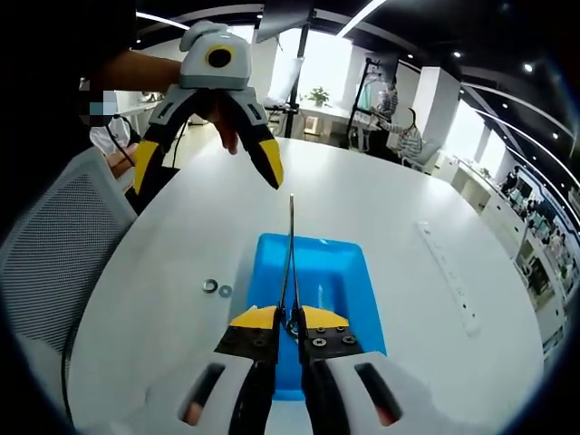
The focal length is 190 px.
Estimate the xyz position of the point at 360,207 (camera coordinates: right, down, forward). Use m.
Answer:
(0.149, -0.031, 0.396)

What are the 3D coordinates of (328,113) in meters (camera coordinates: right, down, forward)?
(0.442, -1.277, 1.988)

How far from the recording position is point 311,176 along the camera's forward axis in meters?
0.469

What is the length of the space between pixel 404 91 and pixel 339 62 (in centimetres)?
154.7

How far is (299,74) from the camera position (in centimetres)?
65.0

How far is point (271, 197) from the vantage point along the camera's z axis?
1.211 feet

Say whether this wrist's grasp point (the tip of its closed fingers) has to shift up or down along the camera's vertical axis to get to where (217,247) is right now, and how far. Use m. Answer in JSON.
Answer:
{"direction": "up", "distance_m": 0.025}

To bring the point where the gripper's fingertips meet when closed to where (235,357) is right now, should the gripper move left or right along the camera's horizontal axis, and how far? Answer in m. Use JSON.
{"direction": "left", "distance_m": 0.025}

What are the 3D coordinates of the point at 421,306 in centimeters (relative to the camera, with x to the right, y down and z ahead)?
(19.6, 12.8, 21.7)

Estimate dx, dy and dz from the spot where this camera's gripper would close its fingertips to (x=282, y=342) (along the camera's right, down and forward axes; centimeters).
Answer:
(-1.3, 6.1, 4.2)

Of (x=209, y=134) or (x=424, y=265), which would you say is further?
(x=209, y=134)

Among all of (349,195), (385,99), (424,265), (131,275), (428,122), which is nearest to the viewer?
(131,275)

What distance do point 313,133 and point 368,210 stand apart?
3.243 meters

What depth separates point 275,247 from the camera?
21.8 cm

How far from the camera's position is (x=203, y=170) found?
0.412 metres

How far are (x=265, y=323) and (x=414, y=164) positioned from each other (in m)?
2.279

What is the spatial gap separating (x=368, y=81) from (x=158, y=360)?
2171 millimetres

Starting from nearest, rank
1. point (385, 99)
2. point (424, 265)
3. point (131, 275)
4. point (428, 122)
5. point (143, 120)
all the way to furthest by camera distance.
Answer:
point (131, 275)
point (424, 265)
point (385, 99)
point (143, 120)
point (428, 122)

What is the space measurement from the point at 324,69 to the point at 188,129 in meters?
3.033

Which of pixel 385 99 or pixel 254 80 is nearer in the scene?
pixel 385 99

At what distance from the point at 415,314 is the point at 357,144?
2323 mm

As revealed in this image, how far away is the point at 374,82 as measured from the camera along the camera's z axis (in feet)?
4.453

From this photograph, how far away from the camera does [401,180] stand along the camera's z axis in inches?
23.34

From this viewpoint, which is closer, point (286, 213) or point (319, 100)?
point (286, 213)

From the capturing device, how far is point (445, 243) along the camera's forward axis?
35.1 centimetres

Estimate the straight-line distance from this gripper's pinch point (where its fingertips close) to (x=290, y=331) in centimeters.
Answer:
7.2

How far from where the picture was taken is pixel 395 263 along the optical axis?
28.2cm
